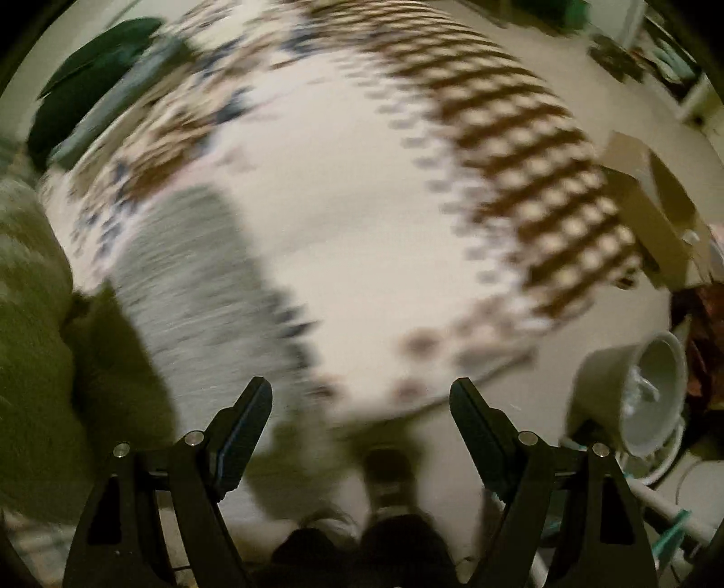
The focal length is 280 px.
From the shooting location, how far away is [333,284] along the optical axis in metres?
0.184

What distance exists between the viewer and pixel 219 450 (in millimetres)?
66

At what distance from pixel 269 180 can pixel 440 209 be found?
5.02 inches

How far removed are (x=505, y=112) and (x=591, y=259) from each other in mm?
139

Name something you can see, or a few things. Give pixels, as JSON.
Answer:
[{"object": "pale bucket", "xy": [634, 398]}, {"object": "towel", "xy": [194, 289]}]

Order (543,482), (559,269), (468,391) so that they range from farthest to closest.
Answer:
(559,269)
(468,391)
(543,482)

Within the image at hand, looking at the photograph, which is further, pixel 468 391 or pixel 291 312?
pixel 291 312

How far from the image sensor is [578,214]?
0.536 ft

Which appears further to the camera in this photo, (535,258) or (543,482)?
(535,258)

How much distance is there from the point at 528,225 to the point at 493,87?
0.453 feet

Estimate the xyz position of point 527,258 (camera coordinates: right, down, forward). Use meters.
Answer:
(0.116, -0.034, 0.171)

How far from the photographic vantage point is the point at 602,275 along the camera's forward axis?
162 mm

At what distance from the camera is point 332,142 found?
18.8 centimetres

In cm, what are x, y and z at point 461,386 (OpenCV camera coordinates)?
(3.7, 3.0, 9.8)

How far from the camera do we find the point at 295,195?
188mm

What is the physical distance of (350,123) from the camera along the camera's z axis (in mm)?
188

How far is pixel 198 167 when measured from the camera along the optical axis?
0.207m

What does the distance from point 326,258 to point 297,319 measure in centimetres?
4.5
